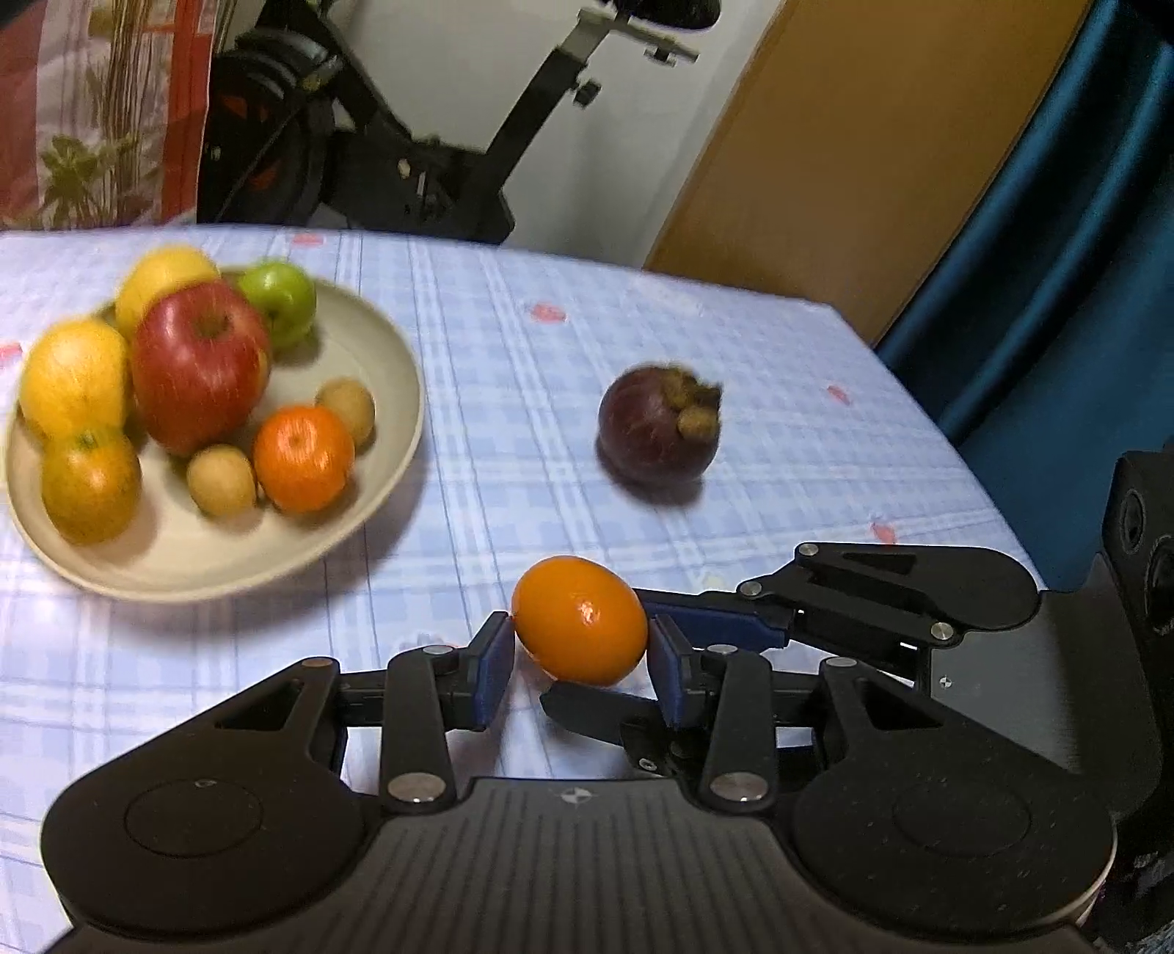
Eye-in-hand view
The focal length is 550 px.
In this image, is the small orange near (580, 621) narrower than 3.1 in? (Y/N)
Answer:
Y
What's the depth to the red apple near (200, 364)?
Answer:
around 152 mm
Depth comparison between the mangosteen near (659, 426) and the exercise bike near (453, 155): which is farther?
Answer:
the exercise bike
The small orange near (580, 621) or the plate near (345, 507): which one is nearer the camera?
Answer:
the small orange
